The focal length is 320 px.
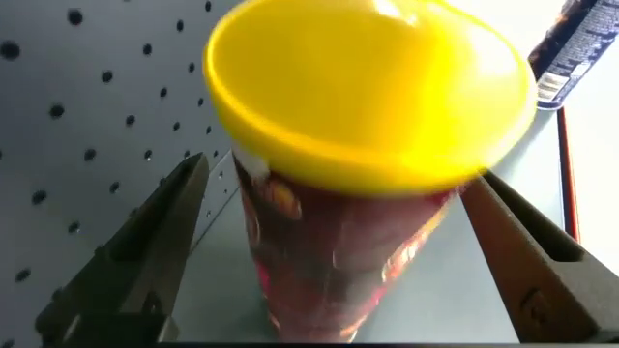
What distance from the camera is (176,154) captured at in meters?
0.203

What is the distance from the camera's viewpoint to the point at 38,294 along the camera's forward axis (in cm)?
14.6

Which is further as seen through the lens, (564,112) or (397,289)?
(564,112)

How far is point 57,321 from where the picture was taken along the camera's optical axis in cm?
6.3

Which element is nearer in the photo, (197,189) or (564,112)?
(197,189)

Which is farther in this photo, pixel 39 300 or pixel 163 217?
pixel 39 300

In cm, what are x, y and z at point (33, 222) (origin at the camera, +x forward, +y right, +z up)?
(13.3, -11.5, -1.7)

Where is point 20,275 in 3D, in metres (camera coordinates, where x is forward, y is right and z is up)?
(0.135, -0.122, -0.040)

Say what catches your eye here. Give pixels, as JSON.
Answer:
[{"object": "maroon can", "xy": [338, 252]}]

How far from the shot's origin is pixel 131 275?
7.3 centimetres

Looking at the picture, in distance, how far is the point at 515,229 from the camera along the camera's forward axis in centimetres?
8.6

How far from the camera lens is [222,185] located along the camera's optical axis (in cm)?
27.2

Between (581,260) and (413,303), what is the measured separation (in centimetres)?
17.6

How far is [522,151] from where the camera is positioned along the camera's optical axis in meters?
0.336

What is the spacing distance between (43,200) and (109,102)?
0.165 feet

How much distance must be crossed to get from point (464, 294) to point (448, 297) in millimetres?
13

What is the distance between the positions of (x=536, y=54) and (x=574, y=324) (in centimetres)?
38.5

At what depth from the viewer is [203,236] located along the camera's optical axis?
268 mm
